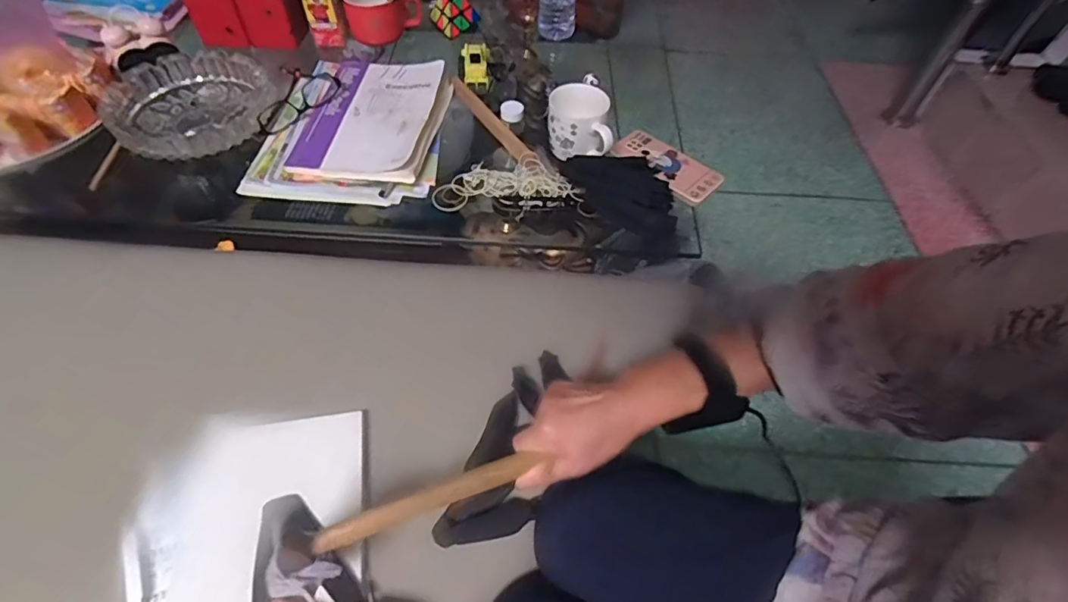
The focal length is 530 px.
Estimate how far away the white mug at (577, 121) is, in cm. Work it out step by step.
Opposite edges: (580, 82), (580, 155)
Actual span ≈ 10.5 cm
Span in pixels = 155 − 82 = 73 px
Distance from the camera = focal length × actual span ÷ span in pixels = 530 × 10.5 ÷ 73 = 76.2 cm
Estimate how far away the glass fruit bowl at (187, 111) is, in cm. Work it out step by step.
Opposite edges: (100, 117), (277, 90)
Actual span ≈ 26.4 cm
Span in pixels = √((277 − 100)² + (117 − 90)²) = 179 px
Distance from the camera = focal length × actual span ÷ span in pixels = 530 × 26.4 ÷ 179 = 78.2 cm
